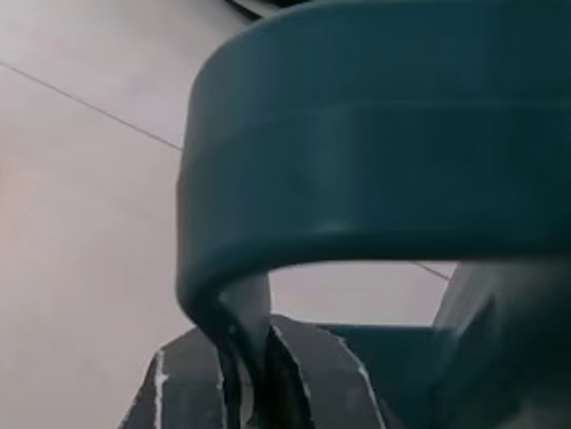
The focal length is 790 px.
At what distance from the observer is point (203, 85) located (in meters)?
0.071

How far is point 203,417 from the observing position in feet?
0.234

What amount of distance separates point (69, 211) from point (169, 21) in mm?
119

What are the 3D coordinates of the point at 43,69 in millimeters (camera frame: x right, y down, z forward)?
(-92, -56, 294)

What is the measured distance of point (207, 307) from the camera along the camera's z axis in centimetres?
6.7

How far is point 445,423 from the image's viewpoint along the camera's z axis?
0.098 meters

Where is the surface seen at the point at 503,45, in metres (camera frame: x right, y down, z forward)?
(0.017, -0.013, 0.066)

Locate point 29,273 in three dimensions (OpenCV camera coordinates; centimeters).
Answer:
(-7.5, 1.7, 22.2)

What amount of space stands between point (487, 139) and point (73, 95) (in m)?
0.243

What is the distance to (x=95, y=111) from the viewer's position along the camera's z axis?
280 mm

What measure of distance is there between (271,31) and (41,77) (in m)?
0.243

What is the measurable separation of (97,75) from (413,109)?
250 mm

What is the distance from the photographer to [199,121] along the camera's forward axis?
0.229ft

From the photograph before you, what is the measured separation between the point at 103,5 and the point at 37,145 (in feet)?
0.312

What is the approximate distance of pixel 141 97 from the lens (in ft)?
0.950

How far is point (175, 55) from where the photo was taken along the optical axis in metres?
0.312

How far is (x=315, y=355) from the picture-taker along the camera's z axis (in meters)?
0.080
